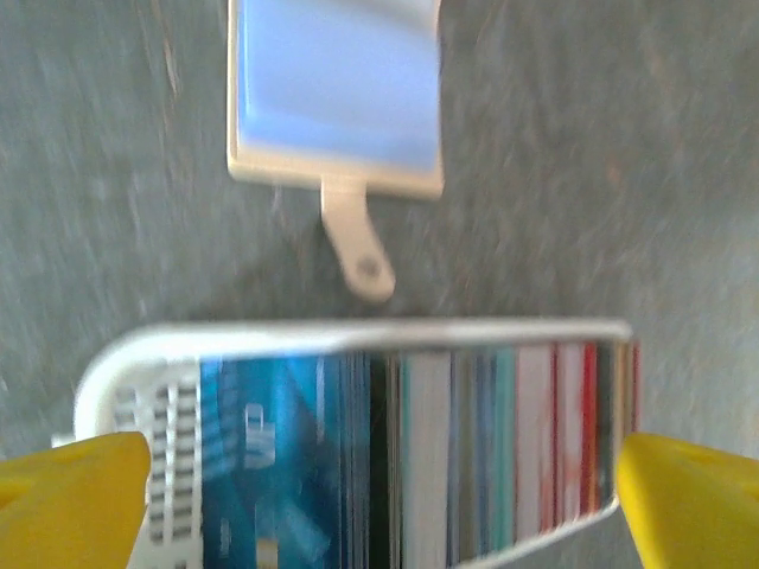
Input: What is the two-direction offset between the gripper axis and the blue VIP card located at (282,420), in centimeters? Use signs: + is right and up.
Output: -3.6, -4.4
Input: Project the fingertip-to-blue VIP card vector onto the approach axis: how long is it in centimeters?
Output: 5.7
